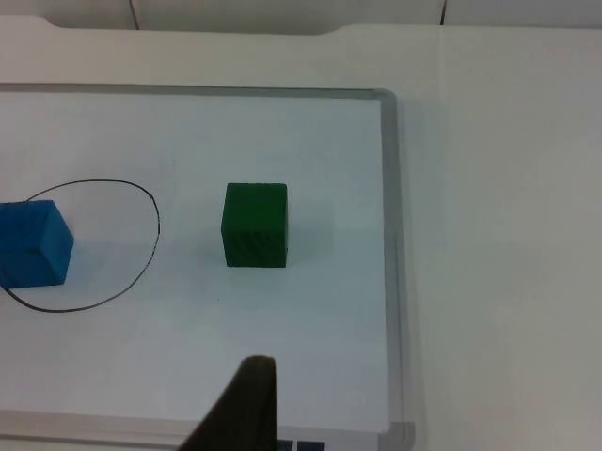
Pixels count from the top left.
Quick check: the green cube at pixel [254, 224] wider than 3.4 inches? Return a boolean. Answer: False
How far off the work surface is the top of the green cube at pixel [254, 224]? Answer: 2.2 inches.
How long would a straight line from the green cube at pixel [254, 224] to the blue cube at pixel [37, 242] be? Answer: 6.4 inches.
